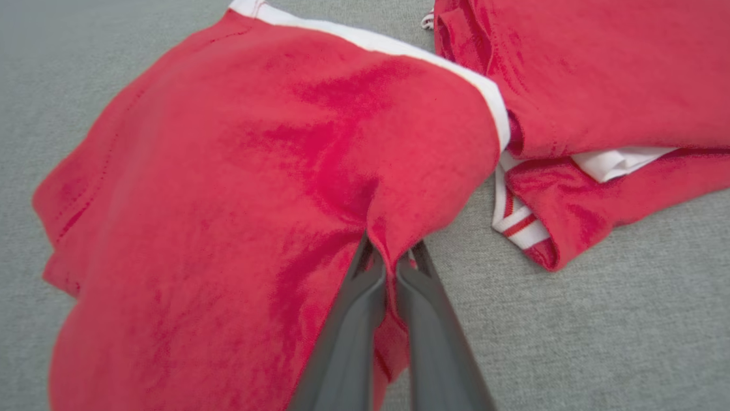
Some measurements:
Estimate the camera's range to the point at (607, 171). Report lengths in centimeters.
12.8 centimeters
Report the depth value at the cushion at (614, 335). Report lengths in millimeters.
121 millimeters
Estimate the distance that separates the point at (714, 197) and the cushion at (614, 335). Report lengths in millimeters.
90 millimeters
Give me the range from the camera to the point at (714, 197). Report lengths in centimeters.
14.0 centimeters
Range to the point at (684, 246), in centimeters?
13.2 centimeters
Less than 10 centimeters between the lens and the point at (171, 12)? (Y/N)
N
